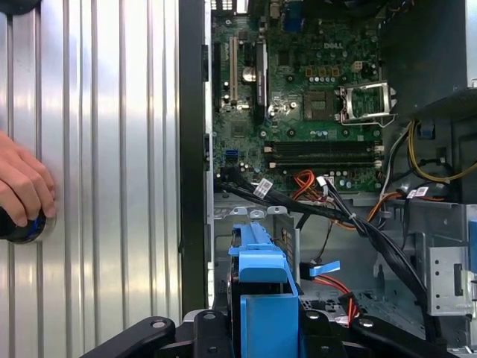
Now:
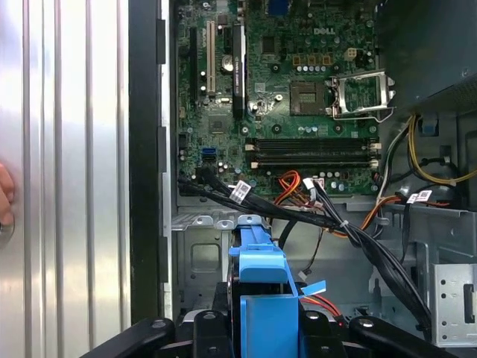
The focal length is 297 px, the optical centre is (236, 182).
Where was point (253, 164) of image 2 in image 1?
[271, 164]
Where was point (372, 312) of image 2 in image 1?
[376, 296]
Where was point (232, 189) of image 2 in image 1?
[255, 186]
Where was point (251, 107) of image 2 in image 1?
[269, 114]
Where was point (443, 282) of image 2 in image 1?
[436, 262]
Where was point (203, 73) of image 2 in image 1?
[226, 83]
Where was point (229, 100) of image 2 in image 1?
[249, 107]
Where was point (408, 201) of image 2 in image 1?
[408, 197]
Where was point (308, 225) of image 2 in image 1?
[320, 218]
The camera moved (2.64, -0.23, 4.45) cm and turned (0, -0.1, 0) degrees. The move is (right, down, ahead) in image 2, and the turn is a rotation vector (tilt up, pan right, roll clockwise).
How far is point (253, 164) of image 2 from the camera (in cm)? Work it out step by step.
In image 1: (271, 164)
Lens distortion: small
Without the rotation = (271, 164) rotated by (0, 0.1, 0) degrees = (272, 164)
Shift in x = 272 - 253 = 19 px
Pixels from centre = 272 - 236 = 36 px
Depth = (focal length * move right - pixels from centre * move ahead) / shift = (297 * 2.64 - 36 * 4.45) / 19 = (784.08 - 160.2) / 19 = 623.88 / 19 = 32.8 cm
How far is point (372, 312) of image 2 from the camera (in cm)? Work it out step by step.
In image 1: (376, 296)
Lens distortion: small
Without the rotation = (376, 296) rotated by (0, 0.1, 0) degrees = (377, 296)
Shift in y = 296 - 312 = -16 px
Pixels from centre = 296 - 182 = 114 px
Depth = (focal length * move down - pixels from centre * move ahead) / shift = (297 * (-0.23) - 114 * 4.45) / (-16) = (-68.31 - 507.3) / (-16) = -575.61 / (-16) = 36.0 cm
